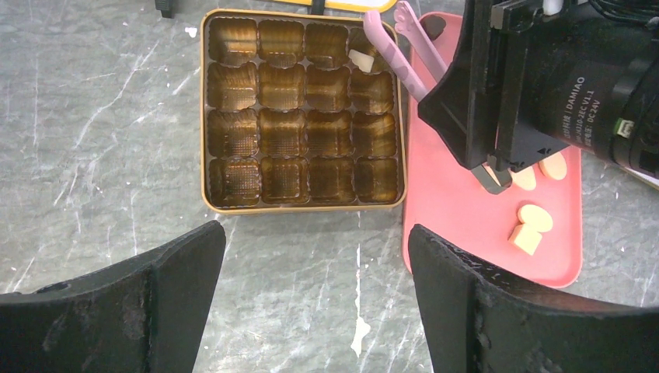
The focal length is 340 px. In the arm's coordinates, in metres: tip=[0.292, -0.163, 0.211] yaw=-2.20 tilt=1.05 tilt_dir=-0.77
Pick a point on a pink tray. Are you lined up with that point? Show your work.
Pink tray: at (470, 215)
Spot straight below the gripper: (276, 232)
Gap right in the picture ≈ 0.214 m
Gap up in the picture ≈ 0.020 m
Picture right, in the arm's axes = (cos(yaw), sin(yaw)) = (cos(-2.20), sin(-2.20)) = (-0.589, -0.808)
Picture up, in the arm's axes = (-sin(yaw), cos(yaw)) = (0.808, -0.589)
Move = gap right × picture right + gap up × picture up = 0.214 × (-0.589, -0.808) + 0.020 × (0.808, -0.589) = (-0.110, -0.185) m
Goal = tip + move = (0.292, -0.163) + (-0.110, -0.185) = (0.182, -0.348) m
Distance to move = √((-0.110)² + (-0.185)²) = 0.215 m
Lined up (within 0.02 m)? 0.215 ≥ 0.02, so no
